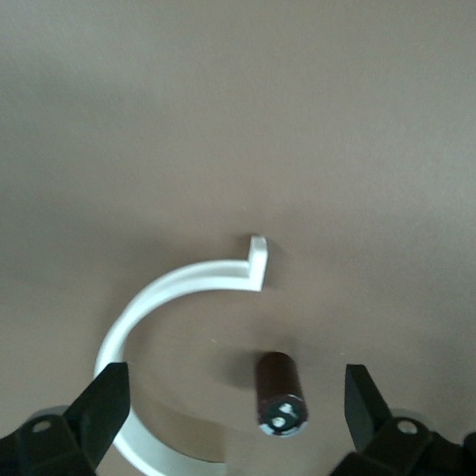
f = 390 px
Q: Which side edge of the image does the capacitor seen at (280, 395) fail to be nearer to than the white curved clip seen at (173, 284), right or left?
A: left
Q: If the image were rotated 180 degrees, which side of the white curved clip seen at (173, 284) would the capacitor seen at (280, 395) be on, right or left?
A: left
